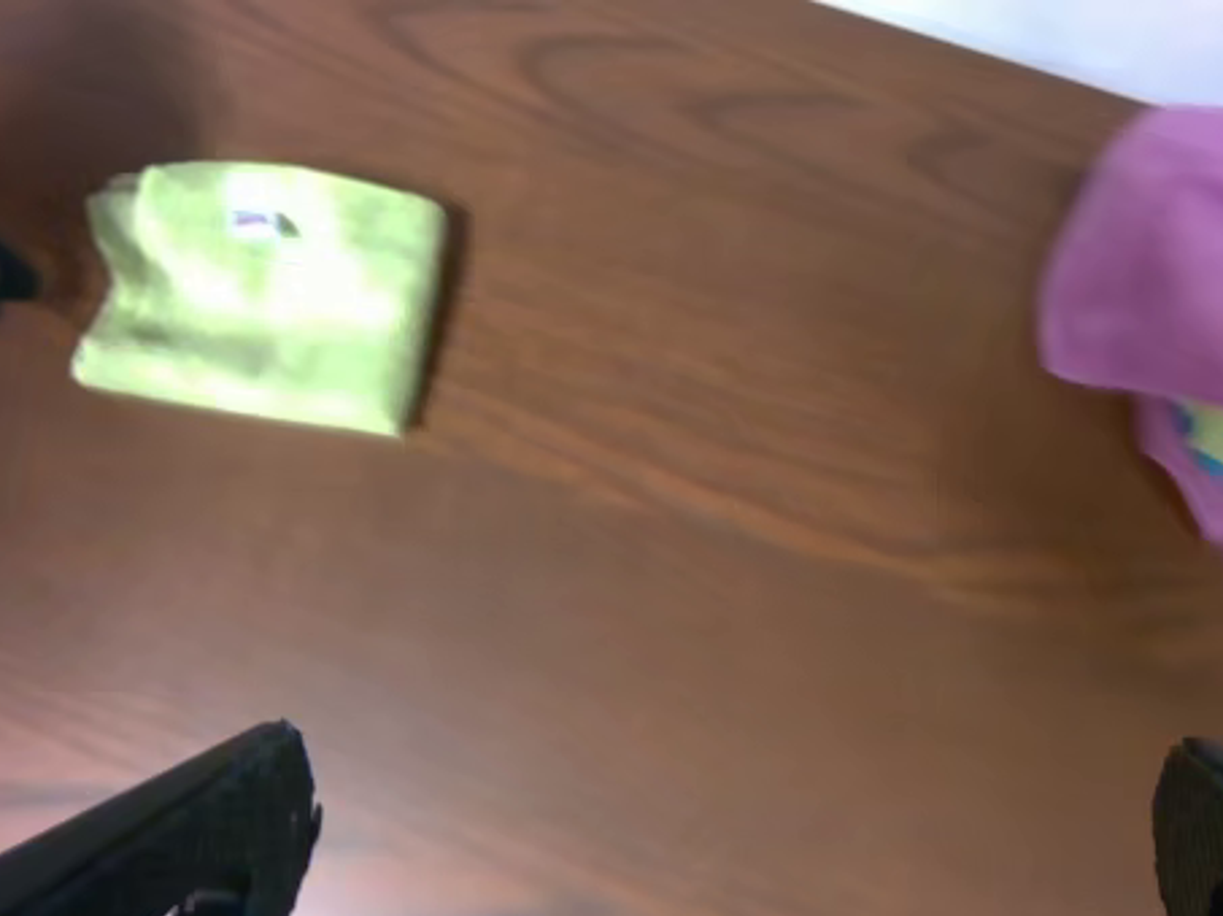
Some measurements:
### If this photo were rotated a quarter turn anticlockwise, which part would the green cloth located at 276,258 end up in, top or bottom?
1) bottom
2) top
1

### A crop window starts centred on the image; to move it farther from the green cloth located at 276,258, should it slide right or left?
1) left
2) right
2

